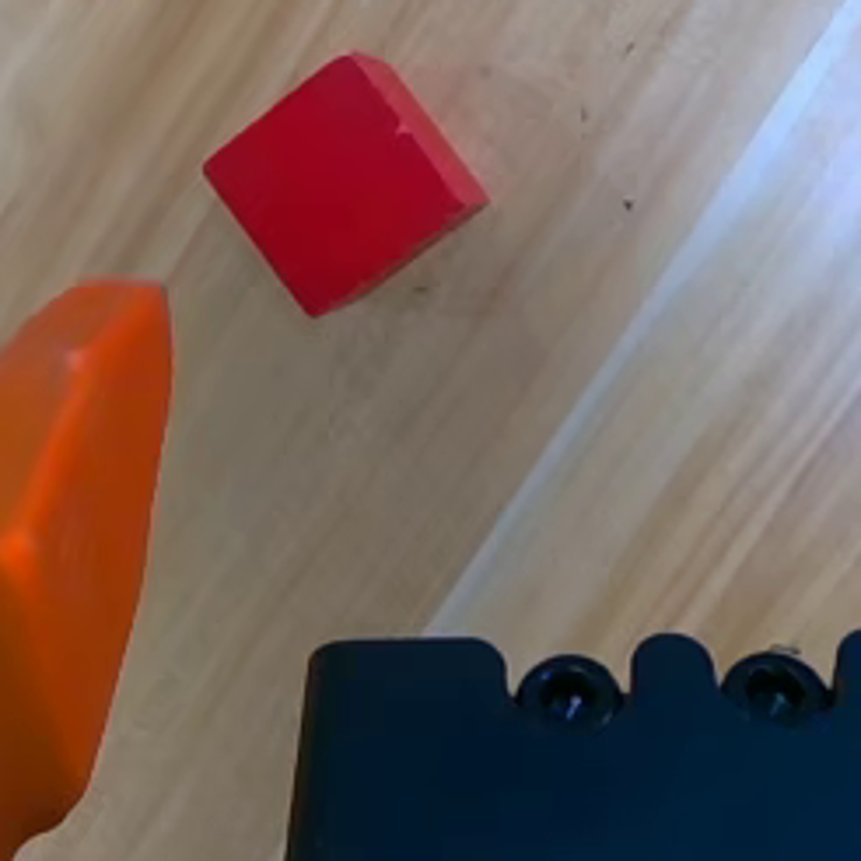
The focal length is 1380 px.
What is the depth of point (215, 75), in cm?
32.4
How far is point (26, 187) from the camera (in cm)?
33.1
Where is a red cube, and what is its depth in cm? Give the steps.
Pixel: (344, 180)
Opposite edges: (283, 100), (403, 264)
Apparent size = √((403 - 283)² + (264 - 100)²) = 203 px
Real size ≈ 4.1 cm
Distance = focal length · real size / apparent size = 1380 · 4.1 / 203 = 27.9 cm
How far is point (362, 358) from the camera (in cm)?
32.3
